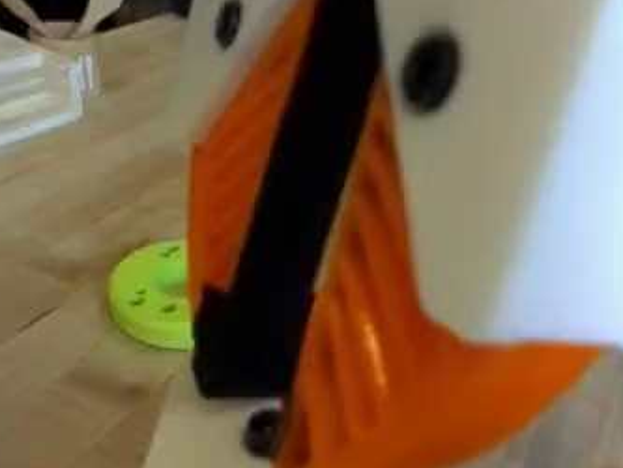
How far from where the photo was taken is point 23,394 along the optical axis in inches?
14.64

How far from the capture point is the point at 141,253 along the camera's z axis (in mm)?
454

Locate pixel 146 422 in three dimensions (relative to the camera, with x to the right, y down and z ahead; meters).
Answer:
(-0.087, 0.100, 0.363)

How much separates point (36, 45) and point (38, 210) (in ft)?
0.66

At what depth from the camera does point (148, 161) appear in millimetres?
600

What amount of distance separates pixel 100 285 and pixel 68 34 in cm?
32.3

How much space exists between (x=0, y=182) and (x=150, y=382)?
251 mm

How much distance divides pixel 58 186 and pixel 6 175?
0.145ft

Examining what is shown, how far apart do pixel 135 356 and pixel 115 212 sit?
16.0cm

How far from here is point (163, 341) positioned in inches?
15.95

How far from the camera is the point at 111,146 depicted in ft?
2.02

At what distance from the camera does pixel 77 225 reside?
20.02 inches

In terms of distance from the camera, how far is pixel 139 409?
14.57 inches

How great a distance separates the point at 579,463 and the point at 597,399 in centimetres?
5.7

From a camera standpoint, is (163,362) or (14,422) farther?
(163,362)

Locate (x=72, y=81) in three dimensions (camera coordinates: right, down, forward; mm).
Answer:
(-214, -136, 637)

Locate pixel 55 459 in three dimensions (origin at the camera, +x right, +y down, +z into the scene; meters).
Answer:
(-0.126, 0.112, 0.339)

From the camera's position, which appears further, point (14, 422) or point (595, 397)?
point (595, 397)

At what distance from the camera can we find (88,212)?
1.719 ft

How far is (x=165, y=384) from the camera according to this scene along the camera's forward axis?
0.39 meters
